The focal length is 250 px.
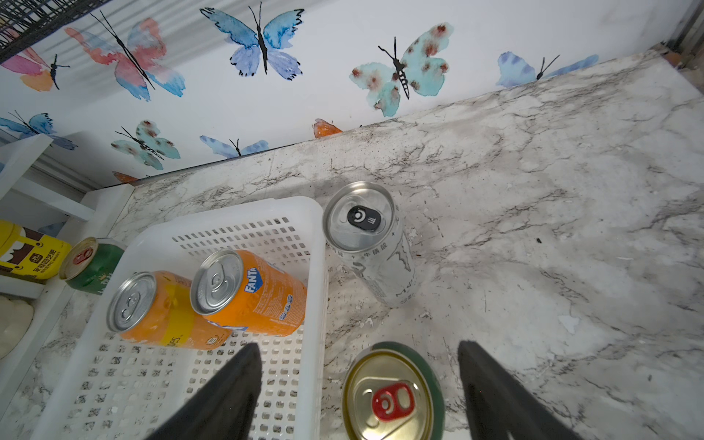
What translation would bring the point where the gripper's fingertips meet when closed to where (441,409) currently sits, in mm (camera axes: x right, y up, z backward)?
(51, -53, -48)

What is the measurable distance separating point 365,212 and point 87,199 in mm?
758

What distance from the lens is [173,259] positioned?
1.050ft

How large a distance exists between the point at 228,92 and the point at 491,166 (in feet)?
1.400

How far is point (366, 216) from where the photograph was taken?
6.77 inches

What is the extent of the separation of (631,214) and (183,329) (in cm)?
46.8

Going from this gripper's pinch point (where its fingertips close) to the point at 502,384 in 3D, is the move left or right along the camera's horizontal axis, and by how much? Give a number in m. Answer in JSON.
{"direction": "right", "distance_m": 0.042}

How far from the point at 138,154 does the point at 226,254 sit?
19.98 inches

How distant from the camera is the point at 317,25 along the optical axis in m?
0.337

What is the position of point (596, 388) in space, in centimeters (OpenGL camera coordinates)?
(19.8, -13.0, -20.0)

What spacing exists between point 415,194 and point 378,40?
209 mm

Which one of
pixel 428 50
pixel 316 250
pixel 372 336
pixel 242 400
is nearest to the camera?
pixel 242 400

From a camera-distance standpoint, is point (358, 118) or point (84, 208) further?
point (84, 208)

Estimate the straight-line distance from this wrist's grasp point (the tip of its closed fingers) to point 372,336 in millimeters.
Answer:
189

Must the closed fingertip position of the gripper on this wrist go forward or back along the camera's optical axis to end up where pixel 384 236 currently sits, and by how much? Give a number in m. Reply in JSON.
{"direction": "forward", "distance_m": 0.065}

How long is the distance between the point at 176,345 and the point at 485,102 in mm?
497

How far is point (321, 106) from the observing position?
0.426m

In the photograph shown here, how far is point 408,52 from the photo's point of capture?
1.161 ft

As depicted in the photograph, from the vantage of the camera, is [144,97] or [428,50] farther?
[144,97]

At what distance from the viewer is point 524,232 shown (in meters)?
0.272

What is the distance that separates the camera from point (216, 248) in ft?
1.020

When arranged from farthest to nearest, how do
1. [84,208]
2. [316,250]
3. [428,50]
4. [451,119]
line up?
[84,208] → [451,119] → [428,50] → [316,250]

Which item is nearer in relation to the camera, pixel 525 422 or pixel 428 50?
pixel 525 422

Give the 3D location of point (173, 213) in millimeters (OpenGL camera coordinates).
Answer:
(-350, 9, -476)

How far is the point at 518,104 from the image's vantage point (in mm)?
356

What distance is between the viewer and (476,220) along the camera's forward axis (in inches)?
11.62

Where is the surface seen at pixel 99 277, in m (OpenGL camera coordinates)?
(-0.311, -0.067, -0.301)
